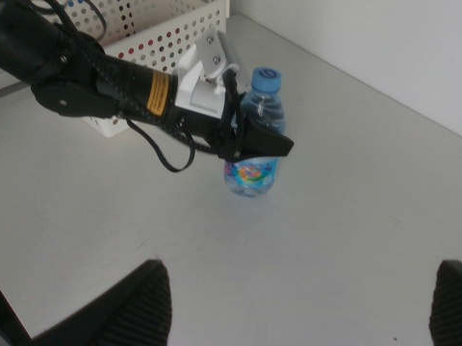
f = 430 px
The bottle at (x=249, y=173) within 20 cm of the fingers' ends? No
